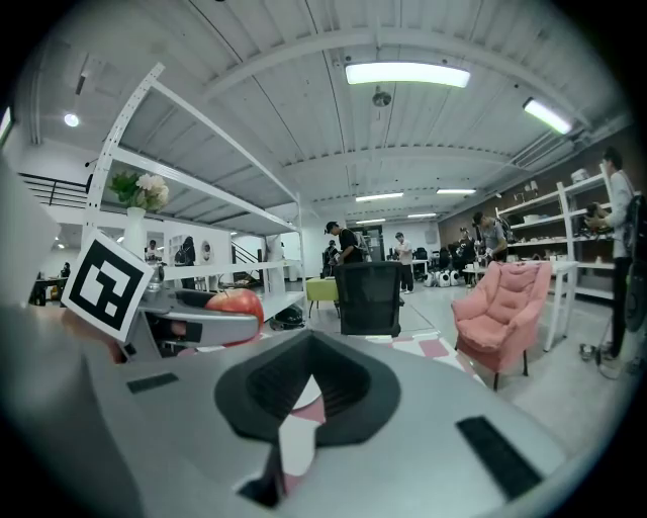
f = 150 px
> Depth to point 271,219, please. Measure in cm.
137
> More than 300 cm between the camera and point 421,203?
yes
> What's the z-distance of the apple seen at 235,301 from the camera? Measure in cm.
17
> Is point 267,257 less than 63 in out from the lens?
no
